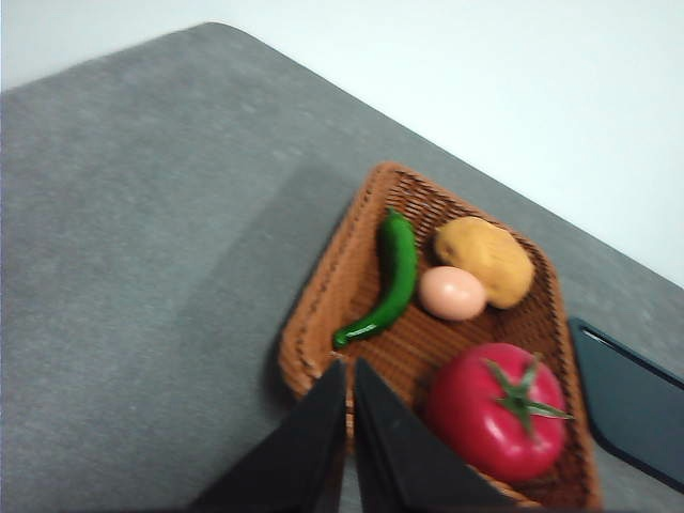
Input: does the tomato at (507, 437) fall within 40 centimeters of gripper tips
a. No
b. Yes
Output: b
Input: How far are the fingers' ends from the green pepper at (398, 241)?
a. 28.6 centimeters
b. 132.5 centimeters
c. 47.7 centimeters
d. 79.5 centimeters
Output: a
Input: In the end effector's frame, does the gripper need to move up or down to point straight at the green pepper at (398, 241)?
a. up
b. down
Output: b
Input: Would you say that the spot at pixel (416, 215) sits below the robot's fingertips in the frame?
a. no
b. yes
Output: a
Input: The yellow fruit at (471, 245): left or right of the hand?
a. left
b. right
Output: b
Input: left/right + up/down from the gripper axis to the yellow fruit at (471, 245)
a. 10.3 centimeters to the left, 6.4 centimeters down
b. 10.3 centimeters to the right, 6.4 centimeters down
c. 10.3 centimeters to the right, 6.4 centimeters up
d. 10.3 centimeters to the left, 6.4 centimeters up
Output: b
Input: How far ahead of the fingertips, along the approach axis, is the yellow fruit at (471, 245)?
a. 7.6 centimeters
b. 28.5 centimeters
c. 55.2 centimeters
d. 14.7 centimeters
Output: b
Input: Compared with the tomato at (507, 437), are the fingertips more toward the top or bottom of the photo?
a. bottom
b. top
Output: b
